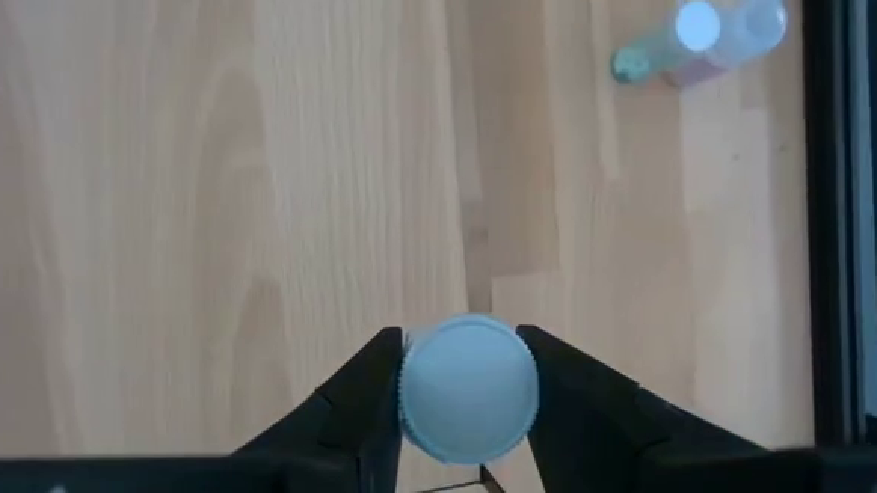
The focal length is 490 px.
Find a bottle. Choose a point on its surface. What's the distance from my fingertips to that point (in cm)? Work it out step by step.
Where the fingertips would meet: at (461, 350), depth ≈ 10.9 cm
Bottle: at (468, 386), depth ≈ 8.3 cm
Ahead = object depth − fingertip depth = 8.3 − 10.9 = -2.6 cm
Right of the fingertips ≈ -0.1 cm
Down from the fingertips ≈ 0.2 cm
Straight-line distance = √(ahead² + right² + down²) = √((-2.6)² + (-0.1)² + 0.2²) = 2.6 cm
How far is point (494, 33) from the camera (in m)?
0.29
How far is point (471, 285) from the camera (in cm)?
29.7
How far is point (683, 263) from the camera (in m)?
0.33
